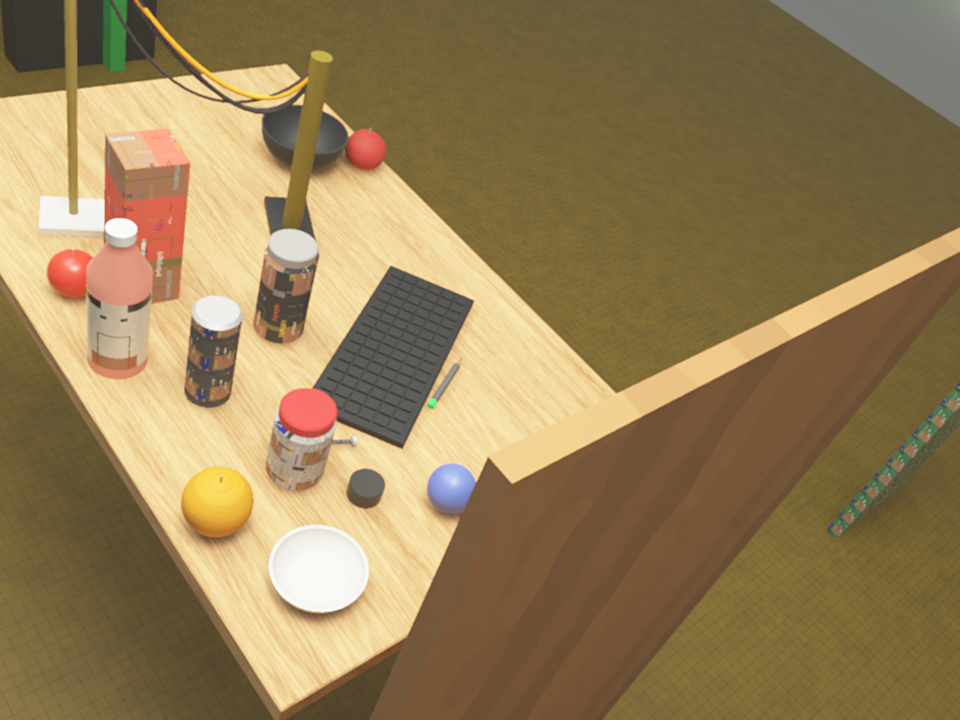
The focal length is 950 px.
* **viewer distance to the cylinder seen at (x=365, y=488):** 104.3 cm
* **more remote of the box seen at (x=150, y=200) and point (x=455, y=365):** Point (x=455, y=365)
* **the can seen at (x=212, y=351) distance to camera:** 102.0 cm
